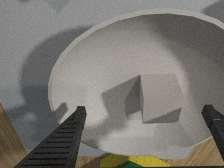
How far is it from the block at (160, 98) over to the bowl at (149, 49)? Use a full sentence.

The distance separating the block at (160, 98) and the bowl at (149, 49) is roughly 4.7 centimeters.

More than 30 centimeters between the camera and the bowl at (149, 49)? Yes or no?

no

What depth does the camera see the block at (160, 98) at? Use a full sentence.

The block at (160, 98) is at a depth of 14.7 centimeters.

